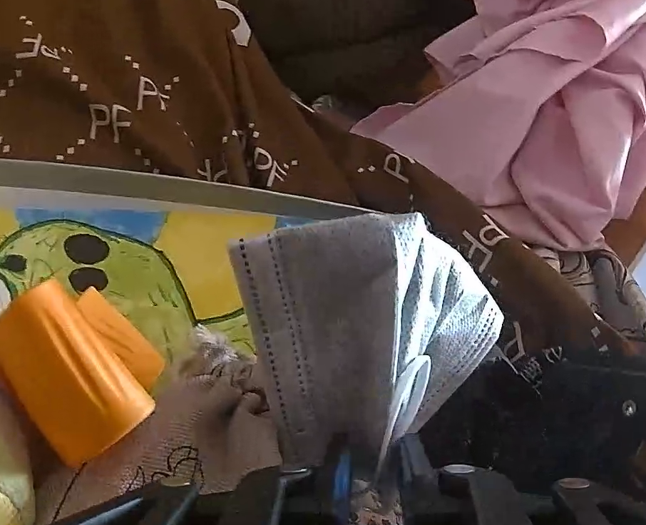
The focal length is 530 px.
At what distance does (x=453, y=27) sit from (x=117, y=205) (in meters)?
0.411

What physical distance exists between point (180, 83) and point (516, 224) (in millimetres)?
271

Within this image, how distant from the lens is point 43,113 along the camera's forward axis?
0.306m

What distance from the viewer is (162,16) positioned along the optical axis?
0.386 m

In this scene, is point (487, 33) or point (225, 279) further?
point (487, 33)

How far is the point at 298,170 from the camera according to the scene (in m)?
0.390

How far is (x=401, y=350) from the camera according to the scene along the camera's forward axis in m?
0.139

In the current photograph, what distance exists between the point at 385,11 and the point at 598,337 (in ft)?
1.460

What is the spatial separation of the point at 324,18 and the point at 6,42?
14.73 inches

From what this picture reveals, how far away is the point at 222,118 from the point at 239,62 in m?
0.066

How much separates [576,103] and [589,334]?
0.215m

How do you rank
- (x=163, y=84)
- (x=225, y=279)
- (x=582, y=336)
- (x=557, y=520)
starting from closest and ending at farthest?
(x=557, y=520) < (x=582, y=336) < (x=225, y=279) < (x=163, y=84)

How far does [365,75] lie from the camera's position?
576 mm

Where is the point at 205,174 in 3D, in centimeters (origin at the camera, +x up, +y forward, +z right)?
(6.0, 35.1, -7.9)

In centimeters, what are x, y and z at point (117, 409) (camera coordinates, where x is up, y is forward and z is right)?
(-3.3, 11.5, -4.9)

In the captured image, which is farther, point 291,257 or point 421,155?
point 421,155

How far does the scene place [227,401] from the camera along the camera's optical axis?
16.6 centimetres

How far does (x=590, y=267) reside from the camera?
371 mm

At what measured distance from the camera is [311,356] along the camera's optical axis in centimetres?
14.1

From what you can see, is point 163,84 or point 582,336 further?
point 163,84

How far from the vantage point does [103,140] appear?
1.053 ft

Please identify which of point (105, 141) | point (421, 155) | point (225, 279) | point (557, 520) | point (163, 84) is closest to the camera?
point (557, 520)

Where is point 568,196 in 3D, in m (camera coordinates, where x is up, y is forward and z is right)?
(0.052, 0.360, 0.178)
